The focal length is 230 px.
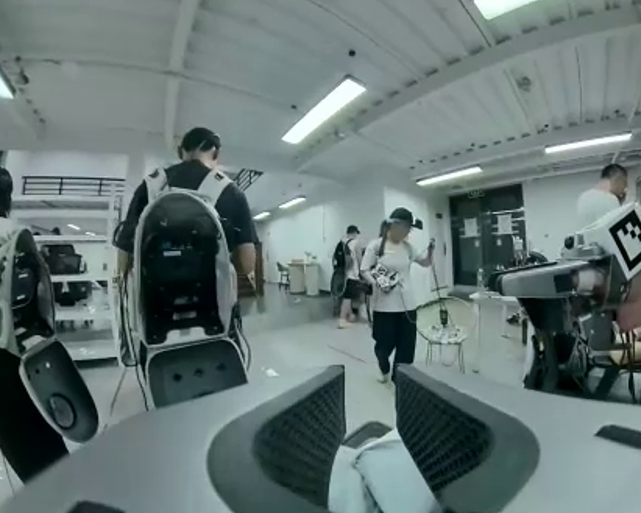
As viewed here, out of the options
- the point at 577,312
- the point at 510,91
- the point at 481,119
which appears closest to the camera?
the point at 577,312

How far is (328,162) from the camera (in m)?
3.946

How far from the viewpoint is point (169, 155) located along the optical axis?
3032 mm

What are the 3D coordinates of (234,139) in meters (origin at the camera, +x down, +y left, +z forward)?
(-1.667, 1.292, 3.217)

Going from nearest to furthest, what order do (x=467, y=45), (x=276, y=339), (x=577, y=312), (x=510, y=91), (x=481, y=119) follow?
(x=577, y=312) < (x=467, y=45) < (x=510, y=91) < (x=481, y=119) < (x=276, y=339)

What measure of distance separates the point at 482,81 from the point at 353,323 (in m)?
3.811

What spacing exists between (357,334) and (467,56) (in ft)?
11.675

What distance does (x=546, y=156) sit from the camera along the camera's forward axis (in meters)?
2.567

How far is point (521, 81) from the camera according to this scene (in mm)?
1460

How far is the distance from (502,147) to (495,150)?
0.442 ft

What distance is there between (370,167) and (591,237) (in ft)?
14.129

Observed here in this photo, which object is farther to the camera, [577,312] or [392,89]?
[392,89]

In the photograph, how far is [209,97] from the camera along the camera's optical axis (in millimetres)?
2226

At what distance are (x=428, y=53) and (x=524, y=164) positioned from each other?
2.943 meters

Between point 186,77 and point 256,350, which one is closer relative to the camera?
point 186,77

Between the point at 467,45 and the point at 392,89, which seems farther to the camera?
the point at 392,89

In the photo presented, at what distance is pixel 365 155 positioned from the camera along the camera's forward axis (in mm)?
3603

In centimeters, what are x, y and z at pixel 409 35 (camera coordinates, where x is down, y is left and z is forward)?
(-176.0, -60.3, 133.0)

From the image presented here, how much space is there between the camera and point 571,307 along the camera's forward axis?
0.602ft

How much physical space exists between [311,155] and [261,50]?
191.4cm

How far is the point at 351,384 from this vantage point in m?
2.010

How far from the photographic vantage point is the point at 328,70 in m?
1.863

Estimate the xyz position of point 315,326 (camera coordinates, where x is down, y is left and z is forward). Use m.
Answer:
(1.149, 0.096, 3.817)
